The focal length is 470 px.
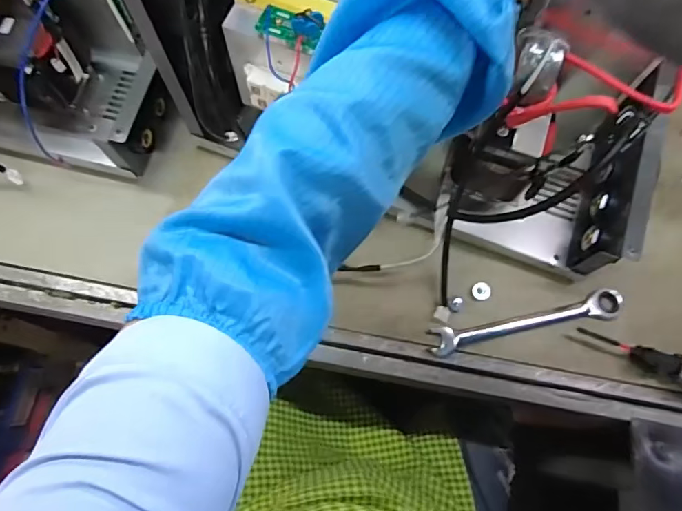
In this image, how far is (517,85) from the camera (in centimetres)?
40.0

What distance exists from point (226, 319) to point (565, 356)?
0.443 meters

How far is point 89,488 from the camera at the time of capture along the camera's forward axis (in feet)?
0.554

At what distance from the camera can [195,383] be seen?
0.192 metres

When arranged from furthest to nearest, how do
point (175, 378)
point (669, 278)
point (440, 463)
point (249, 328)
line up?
point (440, 463) > point (669, 278) > point (249, 328) > point (175, 378)

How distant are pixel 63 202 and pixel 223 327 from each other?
0.526 metres

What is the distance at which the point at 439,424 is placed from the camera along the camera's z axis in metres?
0.678

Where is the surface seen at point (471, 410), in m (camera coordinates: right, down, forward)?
(0.194, 0.230, 0.697)

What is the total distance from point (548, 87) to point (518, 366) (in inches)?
11.50

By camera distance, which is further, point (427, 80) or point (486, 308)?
point (486, 308)

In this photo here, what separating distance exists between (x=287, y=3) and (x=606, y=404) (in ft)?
1.760

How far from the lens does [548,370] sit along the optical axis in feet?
1.711

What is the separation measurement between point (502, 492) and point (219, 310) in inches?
23.08

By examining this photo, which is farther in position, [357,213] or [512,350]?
[512,350]

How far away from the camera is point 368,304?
0.534 m

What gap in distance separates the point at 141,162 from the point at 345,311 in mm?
311

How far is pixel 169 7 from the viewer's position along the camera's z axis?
15.95 inches

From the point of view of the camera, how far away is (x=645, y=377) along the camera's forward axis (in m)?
0.520

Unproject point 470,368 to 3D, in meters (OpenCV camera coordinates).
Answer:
(0.145, 0.126, 0.524)

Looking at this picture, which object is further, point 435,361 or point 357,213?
point 435,361

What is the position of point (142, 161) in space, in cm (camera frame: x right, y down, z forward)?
(-24.4, -11.6, 57.9)

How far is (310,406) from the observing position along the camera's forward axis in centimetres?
67.8

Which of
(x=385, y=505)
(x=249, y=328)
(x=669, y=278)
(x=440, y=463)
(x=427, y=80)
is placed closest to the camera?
(x=249, y=328)
